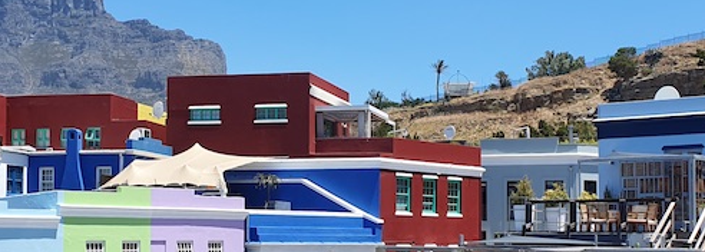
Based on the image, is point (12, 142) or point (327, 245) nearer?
point (327, 245)

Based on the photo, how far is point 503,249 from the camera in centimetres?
2141

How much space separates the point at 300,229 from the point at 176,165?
178 inches

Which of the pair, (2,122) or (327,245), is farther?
(2,122)

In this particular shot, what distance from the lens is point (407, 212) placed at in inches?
1751

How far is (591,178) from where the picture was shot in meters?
50.4

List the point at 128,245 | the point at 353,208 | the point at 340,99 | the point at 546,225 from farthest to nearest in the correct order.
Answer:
the point at 340,99
the point at 353,208
the point at 128,245
the point at 546,225

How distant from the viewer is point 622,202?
2515cm

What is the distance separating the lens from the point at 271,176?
4346 cm

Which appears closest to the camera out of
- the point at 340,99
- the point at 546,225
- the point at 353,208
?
the point at 546,225

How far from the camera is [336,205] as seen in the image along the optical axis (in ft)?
141

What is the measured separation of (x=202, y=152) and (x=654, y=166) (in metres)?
19.0

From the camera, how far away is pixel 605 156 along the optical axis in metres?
28.9

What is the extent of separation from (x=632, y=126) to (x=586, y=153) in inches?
784

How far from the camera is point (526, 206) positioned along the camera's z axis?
1053 inches

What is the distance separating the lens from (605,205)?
26693 millimetres

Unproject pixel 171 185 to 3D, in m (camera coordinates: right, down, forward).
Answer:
(-5.70, 1.87, 40.12)

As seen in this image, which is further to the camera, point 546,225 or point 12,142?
point 12,142

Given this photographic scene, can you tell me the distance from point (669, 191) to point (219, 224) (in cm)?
1488

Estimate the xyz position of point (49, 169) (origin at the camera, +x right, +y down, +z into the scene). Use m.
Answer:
(-11.26, 1.62, 47.40)

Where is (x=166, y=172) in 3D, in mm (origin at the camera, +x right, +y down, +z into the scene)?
(-5912, 1485, 40670)

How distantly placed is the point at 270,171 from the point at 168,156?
17.2ft

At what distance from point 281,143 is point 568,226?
20.3 m
